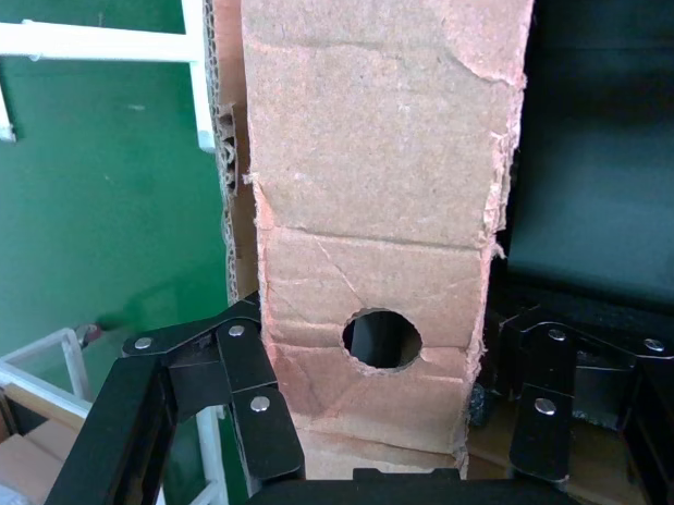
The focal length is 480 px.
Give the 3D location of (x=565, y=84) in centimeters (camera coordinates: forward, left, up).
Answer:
(30.0, -14.6, 10.7)

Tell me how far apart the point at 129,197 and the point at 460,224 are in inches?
63.09

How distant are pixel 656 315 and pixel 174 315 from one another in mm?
1589

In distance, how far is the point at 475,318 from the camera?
0.358 ft

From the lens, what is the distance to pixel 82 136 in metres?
1.53

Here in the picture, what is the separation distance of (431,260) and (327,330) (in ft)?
0.10

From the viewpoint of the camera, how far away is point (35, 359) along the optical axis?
174.3 centimetres

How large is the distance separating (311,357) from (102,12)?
4.829 feet

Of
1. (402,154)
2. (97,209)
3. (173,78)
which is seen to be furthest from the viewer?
(97,209)

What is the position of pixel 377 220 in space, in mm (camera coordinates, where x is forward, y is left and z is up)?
(106, -9, 7)

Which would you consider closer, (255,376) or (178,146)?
(255,376)

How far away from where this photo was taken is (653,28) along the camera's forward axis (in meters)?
0.27

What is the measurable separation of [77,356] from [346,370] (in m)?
2.03

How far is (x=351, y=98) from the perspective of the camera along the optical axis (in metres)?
0.10

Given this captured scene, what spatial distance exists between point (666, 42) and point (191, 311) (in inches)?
61.52

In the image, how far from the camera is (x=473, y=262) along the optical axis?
0.345ft

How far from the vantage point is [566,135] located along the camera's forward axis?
1.021 feet

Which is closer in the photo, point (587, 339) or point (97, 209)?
point (587, 339)

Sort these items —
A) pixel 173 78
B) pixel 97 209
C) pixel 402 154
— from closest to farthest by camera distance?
pixel 402 154, pixel 173 78, pixel 97 209

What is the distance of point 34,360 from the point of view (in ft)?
5.70

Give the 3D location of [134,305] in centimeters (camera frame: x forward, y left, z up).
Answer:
(178.8, 76.4, -20.0)

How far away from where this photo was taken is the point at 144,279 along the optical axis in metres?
1.69
